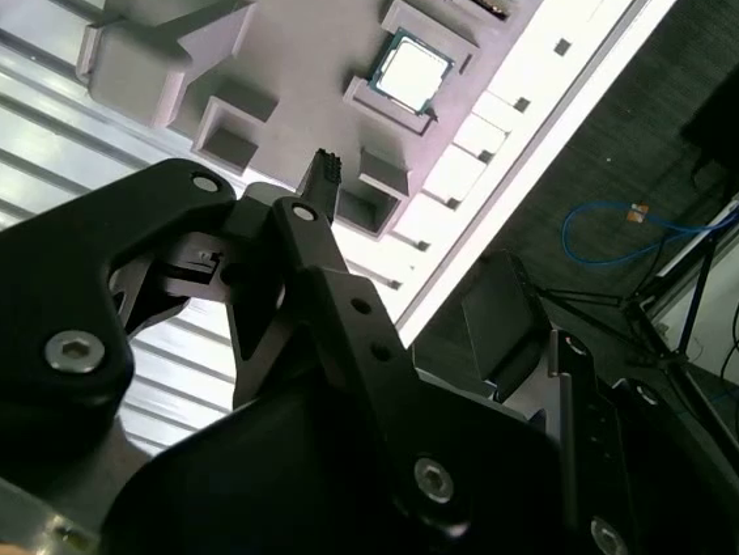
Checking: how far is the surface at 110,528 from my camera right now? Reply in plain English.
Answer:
The surface at 110,528 appears at a camera distance of 5.5 centimeters.
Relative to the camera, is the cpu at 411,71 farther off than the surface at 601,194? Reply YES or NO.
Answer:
NO.
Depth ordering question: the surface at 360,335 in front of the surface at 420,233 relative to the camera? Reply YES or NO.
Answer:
YES.
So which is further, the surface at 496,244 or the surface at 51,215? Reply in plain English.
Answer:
Of the surface at 496,244 and the surface at 51,215, the one farther from the camera is the surface at 496,244.
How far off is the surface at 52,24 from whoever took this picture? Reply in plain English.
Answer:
From where the picture was taken, the surface at 52,24 is about 30.3 centimeters away.
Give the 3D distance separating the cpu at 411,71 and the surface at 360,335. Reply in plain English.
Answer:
The vector from the cpu at 411,71 to the surface at 360,335 has a length of 24.8 centimeters.
